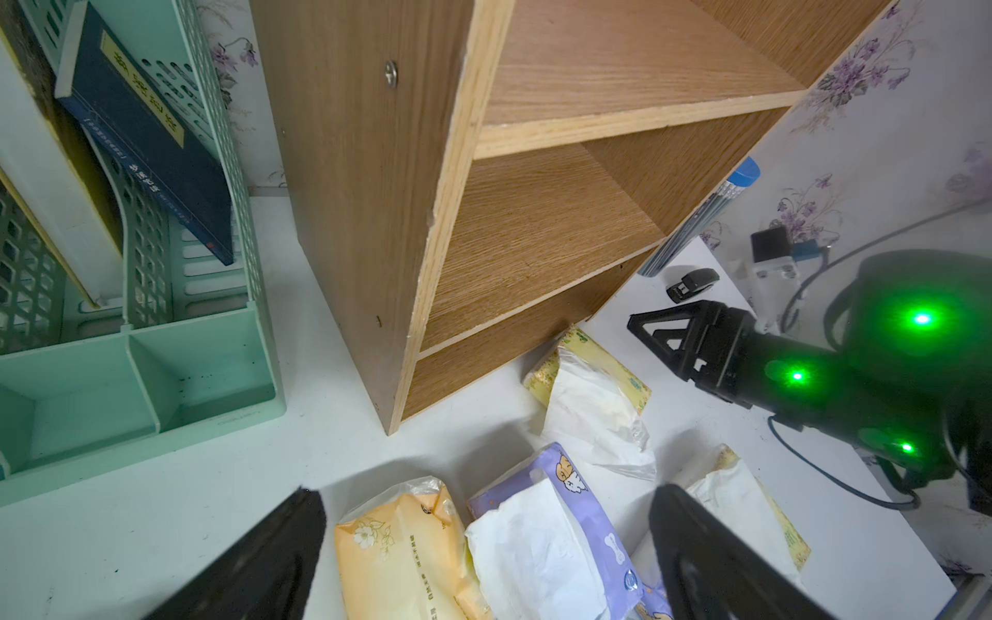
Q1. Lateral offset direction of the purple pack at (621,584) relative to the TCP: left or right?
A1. Right.

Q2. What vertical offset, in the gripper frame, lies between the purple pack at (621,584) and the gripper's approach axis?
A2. Down 25.0 cm.

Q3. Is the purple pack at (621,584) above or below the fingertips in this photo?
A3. Below.

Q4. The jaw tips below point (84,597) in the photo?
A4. No.

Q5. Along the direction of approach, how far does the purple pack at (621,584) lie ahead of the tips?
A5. Around 10.4 cm.

